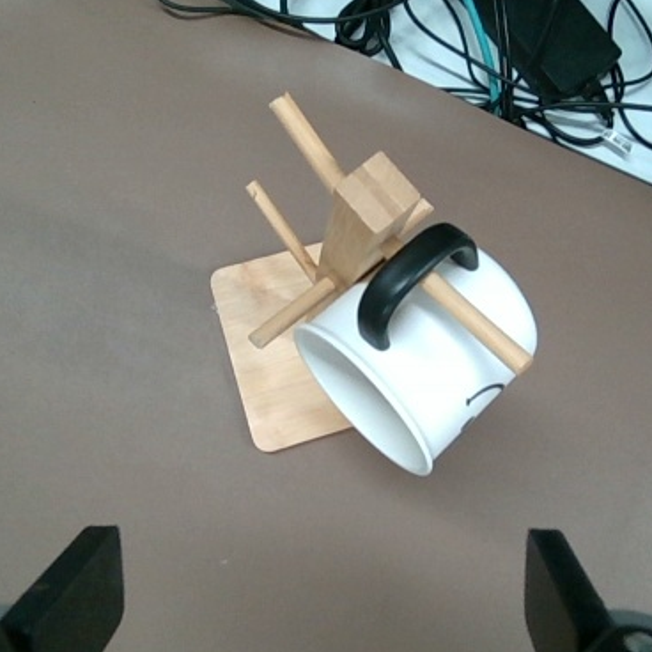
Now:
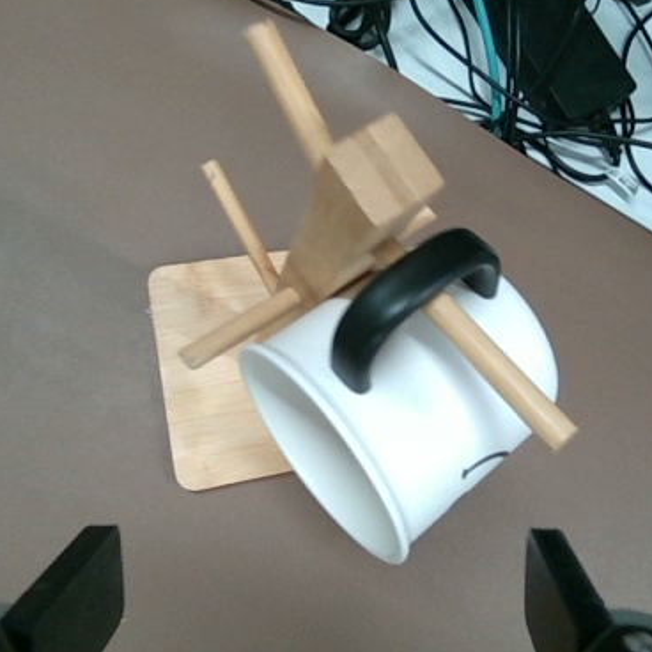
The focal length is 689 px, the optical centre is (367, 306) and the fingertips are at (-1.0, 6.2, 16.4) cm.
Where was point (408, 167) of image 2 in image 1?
[394, 189]
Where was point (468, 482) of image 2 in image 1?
[473, 409]
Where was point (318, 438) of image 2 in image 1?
[358, 388]
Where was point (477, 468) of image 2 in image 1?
[478, 397]
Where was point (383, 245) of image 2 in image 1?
[386, 242]
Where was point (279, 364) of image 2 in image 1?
[323, 336]
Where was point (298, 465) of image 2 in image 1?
[347, 411]
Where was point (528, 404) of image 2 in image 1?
[500, 347]
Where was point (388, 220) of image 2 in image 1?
[385, 227]
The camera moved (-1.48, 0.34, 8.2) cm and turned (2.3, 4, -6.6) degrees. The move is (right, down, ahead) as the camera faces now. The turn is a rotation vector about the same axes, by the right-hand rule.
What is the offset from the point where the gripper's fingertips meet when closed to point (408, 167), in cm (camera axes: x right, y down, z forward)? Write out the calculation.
In image 1: (394, 189)
Lens distortion: small
Without the rotation = (394, 189) rotated by (-2.3, -4, 6.6) degrees = (358, 218)
Parallax in y = 218 - 167 = 51 px
Pixels from centre = 218 - 306 = -88 px
Depth = (focal length · move down - pixels from centre · move ahead) / parallax = (689 · 0.34 - (-88) · 8.2) / 51 = (234.26 - (-721.6)) / 51 = 955.86 / 51 = 18.7 cm
Right of the camera = (x - centre x) · depth / focal length = (408 - 367) · 18.7 / 689 = 1.1 cm
Down from the camera = (y - centre y) · depth / focal length = (167 - 306) · 18.7 / 689 = -3.8 cm
Offset = (right, down, depth) - fingertips = (1.1, -3.8, 18.7) - (-1.0, 6.2, 16.4) = (2.1, -10.0, 2.3) cm
Between the fingers? no
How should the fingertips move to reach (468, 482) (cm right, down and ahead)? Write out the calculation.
In image 1: (473, 409)
Lens distortion: small
Without the rotation = (473, 409) rotated by (-2.3, -4, 6.6) degrees = (411, 445)
Parallax in x = 411 - 468 = -57 px
Pixels from centre = 411 - 367 = 44 px
Depth = (focal length · move right - pixels from centre · move ahead) / parallax = (689 · (-1.48) - 44 · 8.2) / (-57) = (-1019.72 - 360.8) / (-57) = -1380.52 / (-57) = 24.2 cm
Right of the camera = (x - centre x) · depth / focal length = (468 - 367) · 24.2 / 689 = 3.5 cm
Down from the camera = (y - centre y) · depth / focal length = (482 - 306) · 24.2 / 689 = 6.2 cm
Offset = (right, down, depth) - fingertips = (3.5, 6.2, 24.2) - (-1.0, 6.2, 16.4) = (4.5, 0.0, 7.8) cm
Between the fingers? no
